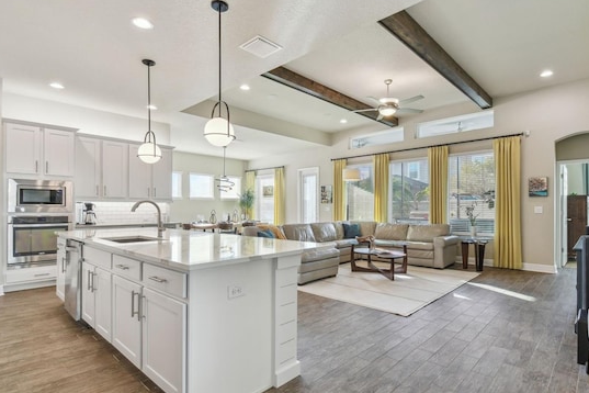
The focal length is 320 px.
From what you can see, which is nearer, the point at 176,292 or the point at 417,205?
the point at 176,292

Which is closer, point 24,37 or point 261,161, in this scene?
point 24,37

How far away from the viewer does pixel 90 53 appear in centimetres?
378

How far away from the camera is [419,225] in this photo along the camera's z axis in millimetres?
6936

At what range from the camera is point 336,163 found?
9.05 meters

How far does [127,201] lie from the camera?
20.1 feet

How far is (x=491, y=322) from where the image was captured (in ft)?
10.7

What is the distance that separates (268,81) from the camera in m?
5.46

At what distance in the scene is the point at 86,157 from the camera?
5.61 meters

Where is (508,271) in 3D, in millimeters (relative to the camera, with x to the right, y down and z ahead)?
(4035, 1417, 5758)

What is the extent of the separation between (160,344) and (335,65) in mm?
4390

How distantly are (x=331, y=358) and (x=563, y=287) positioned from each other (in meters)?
4.34

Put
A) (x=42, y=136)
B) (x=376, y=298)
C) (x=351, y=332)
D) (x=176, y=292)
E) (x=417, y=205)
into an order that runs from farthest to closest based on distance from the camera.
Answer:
(x=417, y=205)
(x=42, y=136)
(x=376, y=298)
(x=351, y=332)
(x=176, y=292)

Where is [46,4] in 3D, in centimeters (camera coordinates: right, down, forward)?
(-217, -167, 290)

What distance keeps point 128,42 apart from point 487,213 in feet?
22.6

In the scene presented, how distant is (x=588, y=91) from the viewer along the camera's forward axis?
531 cm

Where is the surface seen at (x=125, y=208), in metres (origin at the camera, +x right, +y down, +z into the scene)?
(-3.30, 0.23, 6.31)

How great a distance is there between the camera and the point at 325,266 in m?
5.28

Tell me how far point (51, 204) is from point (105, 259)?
3.38 m

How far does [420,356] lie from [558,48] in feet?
15.2

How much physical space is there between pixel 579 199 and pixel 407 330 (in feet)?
23.6

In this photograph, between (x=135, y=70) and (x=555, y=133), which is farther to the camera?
(x=555, y=133)

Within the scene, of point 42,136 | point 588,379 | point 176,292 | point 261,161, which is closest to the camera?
point 176,292
